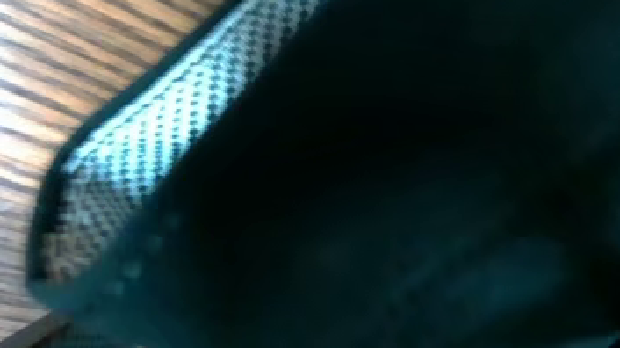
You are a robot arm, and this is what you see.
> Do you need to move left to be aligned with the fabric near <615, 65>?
no
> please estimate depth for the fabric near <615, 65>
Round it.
Depth: 4 inches.
